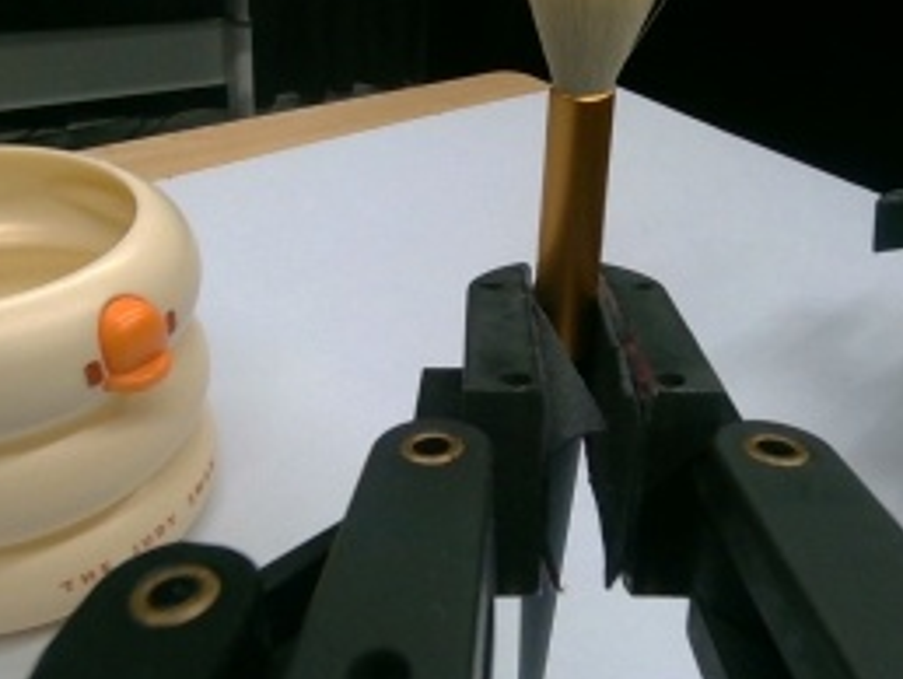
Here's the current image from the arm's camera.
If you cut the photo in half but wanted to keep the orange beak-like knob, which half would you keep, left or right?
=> left
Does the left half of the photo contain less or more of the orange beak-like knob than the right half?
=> more
